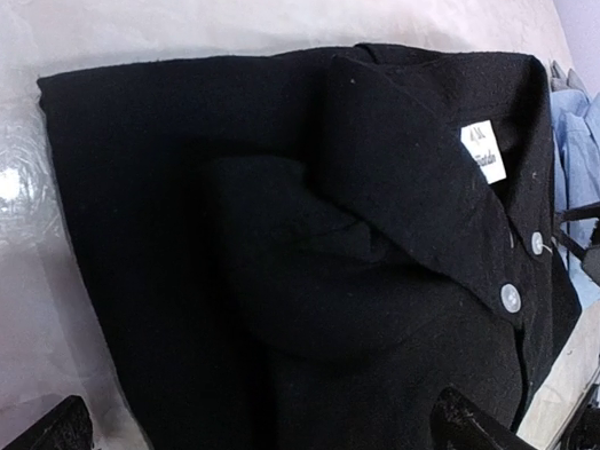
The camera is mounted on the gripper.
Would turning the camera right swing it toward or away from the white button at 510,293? Toward.
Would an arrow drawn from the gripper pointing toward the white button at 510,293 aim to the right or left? Right.
